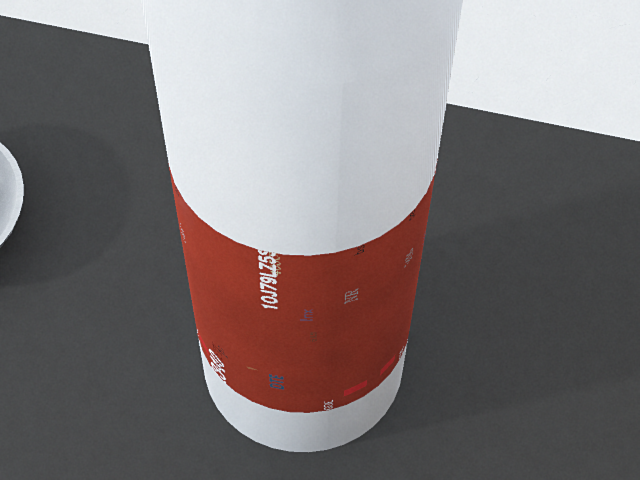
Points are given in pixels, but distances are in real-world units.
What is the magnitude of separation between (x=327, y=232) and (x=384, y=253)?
31 mm

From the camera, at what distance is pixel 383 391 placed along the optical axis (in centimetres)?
45.4

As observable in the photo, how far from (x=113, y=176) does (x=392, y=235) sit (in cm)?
23.5

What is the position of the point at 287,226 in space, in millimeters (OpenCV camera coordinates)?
(-10, -4, 327)

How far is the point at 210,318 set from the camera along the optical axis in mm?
404

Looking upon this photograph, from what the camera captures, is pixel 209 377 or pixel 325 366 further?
pixel 209 377

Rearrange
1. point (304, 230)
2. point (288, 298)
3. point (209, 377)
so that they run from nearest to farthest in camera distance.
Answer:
point (304, 230)
point (288, 298)
point (209, 377)

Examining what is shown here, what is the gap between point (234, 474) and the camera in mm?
464

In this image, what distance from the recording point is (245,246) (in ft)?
1.12

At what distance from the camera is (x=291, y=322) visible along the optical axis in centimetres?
37.5

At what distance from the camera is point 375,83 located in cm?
28.0

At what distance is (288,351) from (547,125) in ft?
0.78

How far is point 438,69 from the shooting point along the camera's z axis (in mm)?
299

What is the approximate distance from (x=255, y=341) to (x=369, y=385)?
6.3cm

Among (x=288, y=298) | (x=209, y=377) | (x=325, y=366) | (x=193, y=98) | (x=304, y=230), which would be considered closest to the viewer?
(x=193, y=98)

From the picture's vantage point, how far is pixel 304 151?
0.30 metres

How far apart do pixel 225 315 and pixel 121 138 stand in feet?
0.65

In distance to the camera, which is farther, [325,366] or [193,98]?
[325,366]

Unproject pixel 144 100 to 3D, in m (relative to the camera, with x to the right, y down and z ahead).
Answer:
(-0.090, -0.072, 0.573)

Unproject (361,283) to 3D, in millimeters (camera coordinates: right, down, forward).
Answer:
(13, 14, 362)

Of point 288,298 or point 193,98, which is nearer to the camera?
point 193,98

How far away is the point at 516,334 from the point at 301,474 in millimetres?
117

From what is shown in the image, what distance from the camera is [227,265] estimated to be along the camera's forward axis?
0.36 m
